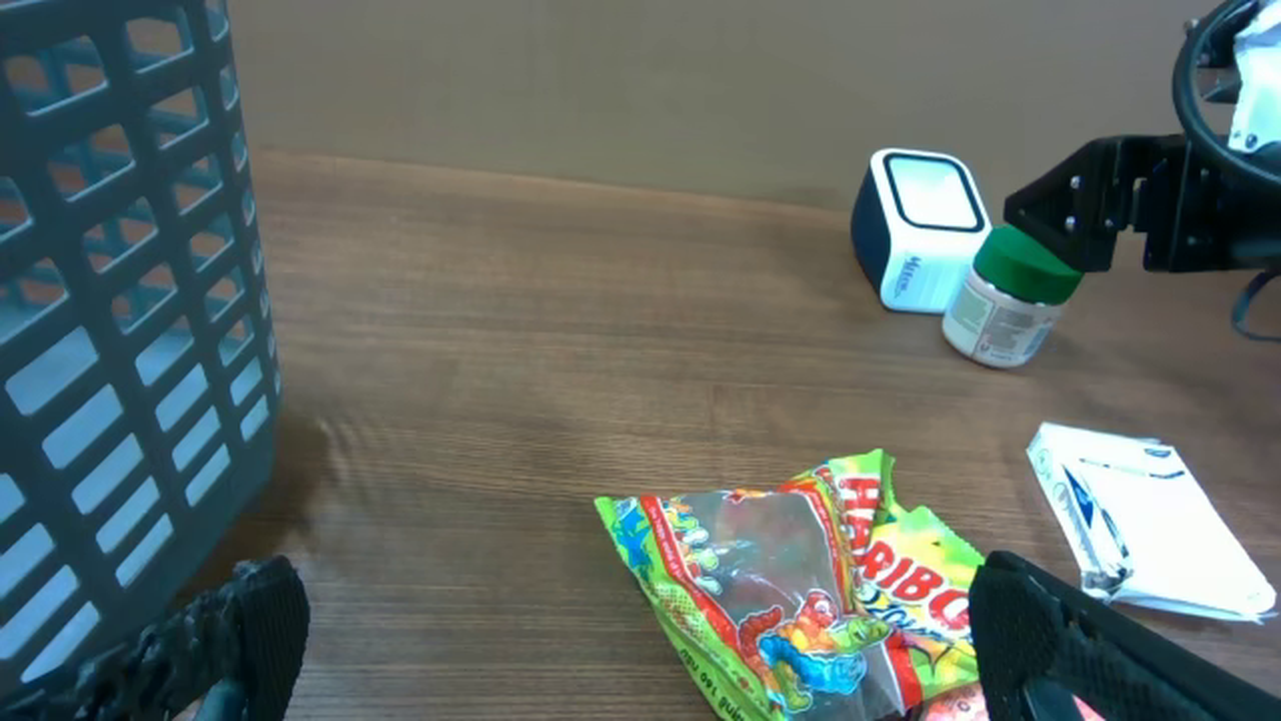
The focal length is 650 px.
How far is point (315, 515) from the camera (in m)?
0.311
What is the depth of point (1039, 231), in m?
0.368
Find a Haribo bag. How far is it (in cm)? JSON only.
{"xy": [807, 579], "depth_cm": 26.7}
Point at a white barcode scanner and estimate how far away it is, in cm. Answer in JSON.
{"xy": [917, 223], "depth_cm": 49.0}
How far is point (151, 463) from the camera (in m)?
0.224
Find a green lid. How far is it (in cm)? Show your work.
Position in the image: (1015, 263)
Edge pixels: (984, 242), (1067, 298)
Size in pixels = √((1067 − 984)² + (298 − 242)²) = 100 px
Physical size ≈ 6.4 cm
Depth = focal length × physical size / size in pixels = 650 × 6.4 / 100 = 41.6 cm
